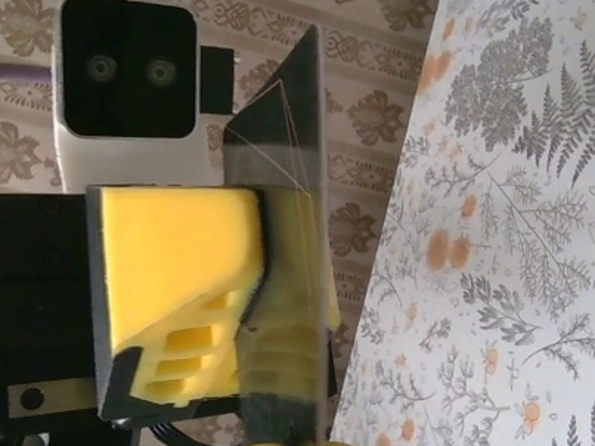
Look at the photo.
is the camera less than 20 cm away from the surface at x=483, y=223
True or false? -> False.
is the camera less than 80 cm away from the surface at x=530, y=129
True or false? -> True.
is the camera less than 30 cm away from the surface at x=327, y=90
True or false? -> False.
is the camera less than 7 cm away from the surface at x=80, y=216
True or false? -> False.
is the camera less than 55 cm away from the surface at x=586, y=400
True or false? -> True.
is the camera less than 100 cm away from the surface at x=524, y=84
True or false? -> True.
